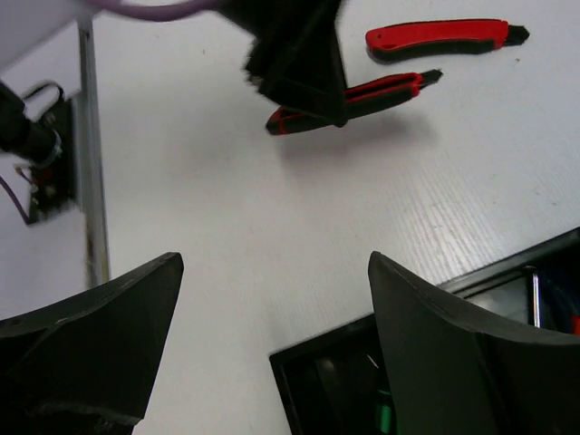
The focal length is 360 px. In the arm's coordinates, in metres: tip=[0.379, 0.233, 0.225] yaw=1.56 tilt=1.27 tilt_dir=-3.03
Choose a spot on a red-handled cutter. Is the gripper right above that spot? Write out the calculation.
Red-handled cutter: at (403, 41)
Going straight down, the gripper lands at: (361, 314)
Gap right in the picture: about 0.068 m
Gap up in the picture: about 0.282 m
Picture right, in the arm's axes = (cos(yaw), sin(yaw)) = (cos(1.56), sin(1.56)) = (0.011, 1.000)
Picture up, in the arm's axes = (-sin(yaw), cos(yaw)) = (-1.000, 0.011)
Move = gap right * picture right + gap up * picture up = 0.068 * (0.011, 1.000) + 0.282 * (-1.000, 0.011) = (-0.281, 0.071) m
Target = tip + move = (0.379, 0.233) + (-0.281, 0.071) = (0.098, 0.304) m
Distance to move = sqrt((-0.281)^2 + 0.071^2) = 0.290 m
Lined up (within 0.02 m)? 0.290 >= 0.02, so no
